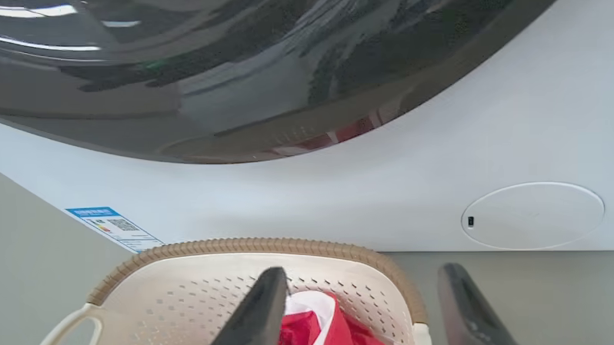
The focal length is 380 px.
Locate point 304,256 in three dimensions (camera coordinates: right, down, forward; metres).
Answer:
(-0.002, 0.068, 0.302)

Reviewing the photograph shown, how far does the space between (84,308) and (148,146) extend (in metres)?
0.187

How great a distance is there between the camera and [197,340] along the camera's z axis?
0.407 m

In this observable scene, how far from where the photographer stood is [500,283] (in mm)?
355

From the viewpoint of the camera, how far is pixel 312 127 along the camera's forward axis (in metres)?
0.219

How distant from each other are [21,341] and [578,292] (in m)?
0.697

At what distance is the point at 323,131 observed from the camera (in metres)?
0.220

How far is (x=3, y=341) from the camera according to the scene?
1.791 ft

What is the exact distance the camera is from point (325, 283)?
0.319 metres

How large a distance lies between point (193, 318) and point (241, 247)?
13.7 centimetres

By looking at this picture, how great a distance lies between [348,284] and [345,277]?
0.033 feet

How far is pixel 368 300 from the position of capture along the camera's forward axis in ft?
0.991

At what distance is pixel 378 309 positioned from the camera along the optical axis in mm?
298

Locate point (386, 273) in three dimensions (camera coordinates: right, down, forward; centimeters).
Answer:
(5.8, 7.4, 26.4)

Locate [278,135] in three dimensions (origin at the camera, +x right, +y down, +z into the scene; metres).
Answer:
(-0.016, -0.021, 0.228)

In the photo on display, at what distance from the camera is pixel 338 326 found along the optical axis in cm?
31.9
